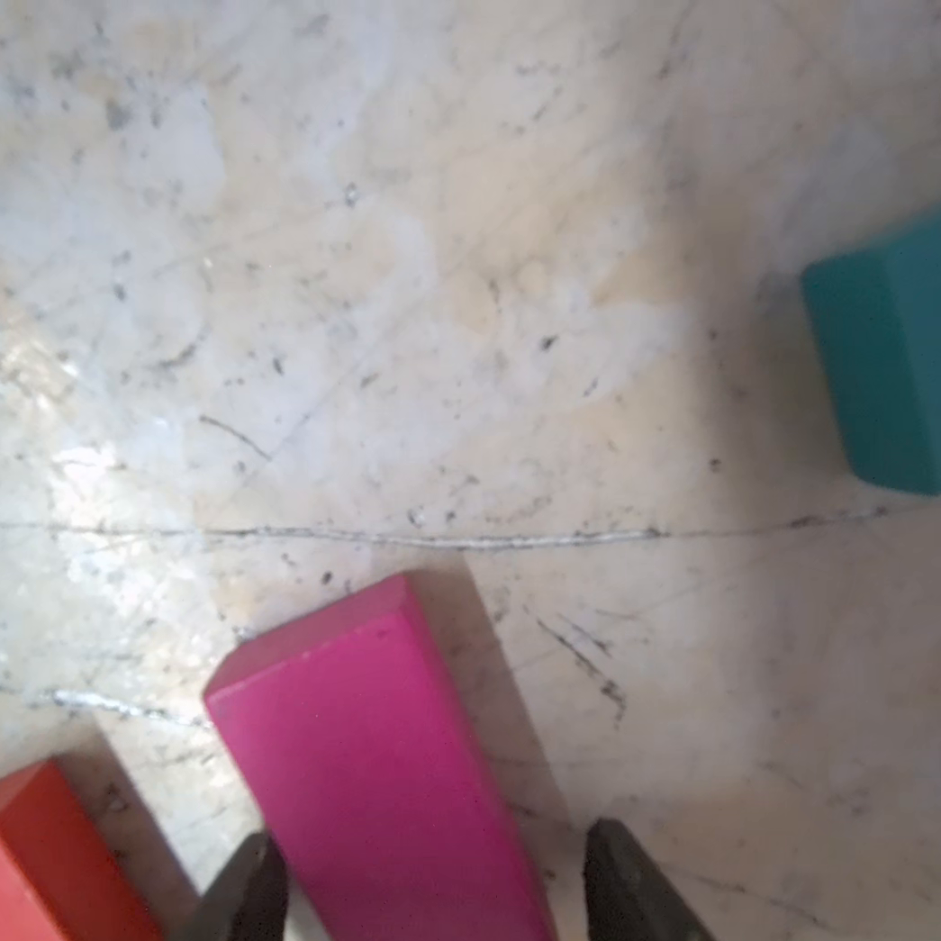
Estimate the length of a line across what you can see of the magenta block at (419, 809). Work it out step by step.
Physical span ≈ 2.9 cm
Endpoints: (289, 867), (491, 777)
Span in pixels = √((491 − 289)² + (867 − 777)²) = 221 px
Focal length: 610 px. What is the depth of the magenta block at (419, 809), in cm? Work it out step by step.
Depth = focal length × physical span / span in pixels = 610 × 2.9 / 221 = 8.0 cm
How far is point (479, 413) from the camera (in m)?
0.087
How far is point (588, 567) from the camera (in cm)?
9.2
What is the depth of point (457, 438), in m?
0.088
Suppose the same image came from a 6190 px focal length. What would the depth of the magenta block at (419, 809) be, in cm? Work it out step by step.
Depth = focal length × physical span / span in pixels = 6190 × 2.9 / 221 = 81.2 cm
